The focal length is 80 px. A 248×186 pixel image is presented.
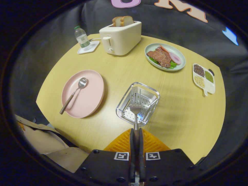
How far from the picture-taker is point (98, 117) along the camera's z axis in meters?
0.291

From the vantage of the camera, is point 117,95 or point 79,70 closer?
point 117,95

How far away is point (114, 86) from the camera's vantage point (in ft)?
1.066

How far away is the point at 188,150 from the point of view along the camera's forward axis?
0.589ft

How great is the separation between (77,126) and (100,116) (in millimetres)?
130

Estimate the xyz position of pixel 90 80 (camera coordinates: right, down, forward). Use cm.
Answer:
(-14.4, -6.4, 34.1)

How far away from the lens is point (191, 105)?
0.246 m

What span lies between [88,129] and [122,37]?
42.9cm

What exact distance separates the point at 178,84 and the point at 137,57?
0.233 metres

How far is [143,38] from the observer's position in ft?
1.418

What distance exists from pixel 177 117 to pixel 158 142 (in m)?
0.220

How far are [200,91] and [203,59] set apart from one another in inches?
12.08

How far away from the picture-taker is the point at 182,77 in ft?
0.964

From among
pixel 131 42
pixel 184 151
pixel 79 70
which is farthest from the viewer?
pixel 79 70

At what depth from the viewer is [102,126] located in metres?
0.277

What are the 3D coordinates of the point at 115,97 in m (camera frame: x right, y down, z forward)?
(-0.033, 0.020, 0.308)

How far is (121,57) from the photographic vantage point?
0.376 metres

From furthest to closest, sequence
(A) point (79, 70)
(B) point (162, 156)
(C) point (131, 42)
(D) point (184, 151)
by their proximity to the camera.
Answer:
(A) point (79, 70) > (C) point (131, 42) > (D) point (184, 151) > (B) point (162, 156)

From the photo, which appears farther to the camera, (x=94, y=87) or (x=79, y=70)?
(x=79, y=70)

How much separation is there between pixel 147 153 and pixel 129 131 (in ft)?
0.219

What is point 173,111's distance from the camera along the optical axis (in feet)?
0.838

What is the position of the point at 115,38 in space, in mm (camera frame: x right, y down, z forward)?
(-44, -247, 266)
